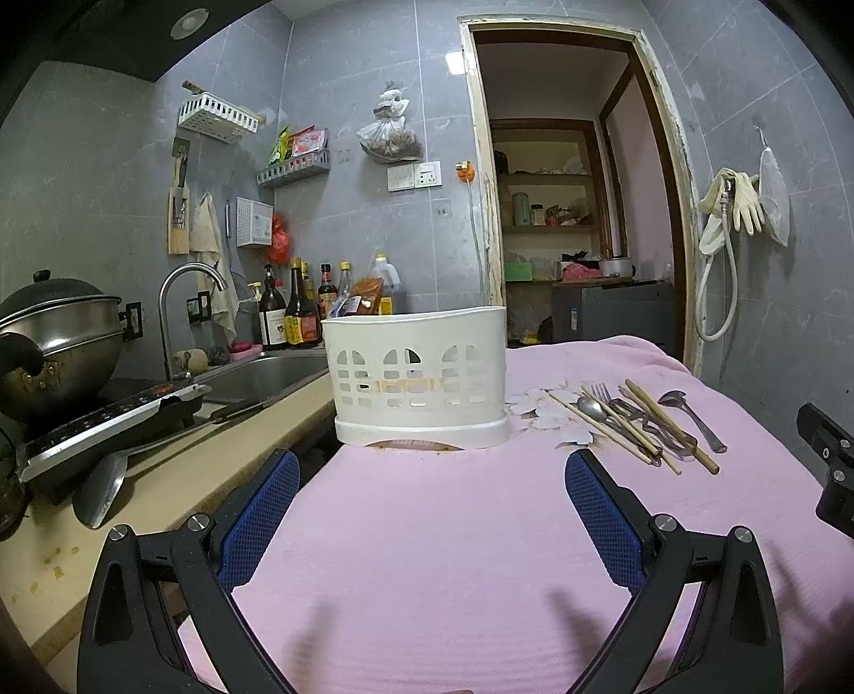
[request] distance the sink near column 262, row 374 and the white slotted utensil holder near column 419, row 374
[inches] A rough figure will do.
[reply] Approx. 28 in.
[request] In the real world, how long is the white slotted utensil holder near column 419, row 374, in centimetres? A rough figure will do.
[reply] Approx. 17 cm.
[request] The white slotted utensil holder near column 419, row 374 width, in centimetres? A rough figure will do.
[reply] Approx. 12 cm.
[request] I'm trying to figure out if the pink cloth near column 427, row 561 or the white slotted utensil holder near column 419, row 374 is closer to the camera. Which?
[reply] The pink cloth.
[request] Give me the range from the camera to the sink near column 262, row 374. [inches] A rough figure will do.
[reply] Approx. 33 in.
